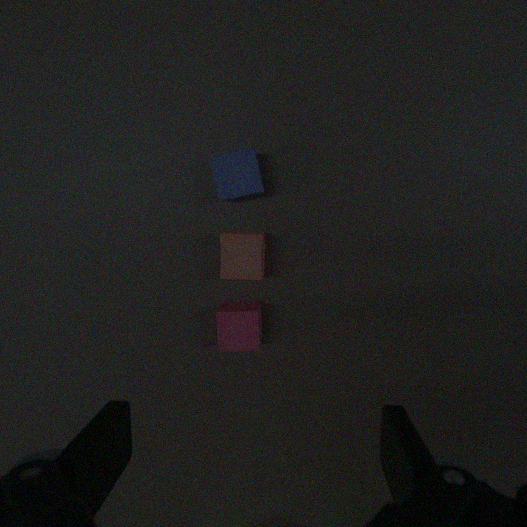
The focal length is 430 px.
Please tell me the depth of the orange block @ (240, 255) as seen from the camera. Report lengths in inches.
23.4
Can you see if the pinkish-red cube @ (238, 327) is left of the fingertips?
yes
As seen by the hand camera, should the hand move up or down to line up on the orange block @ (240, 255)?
up
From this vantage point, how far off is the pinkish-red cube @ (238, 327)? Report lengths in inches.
23.9
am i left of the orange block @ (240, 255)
no
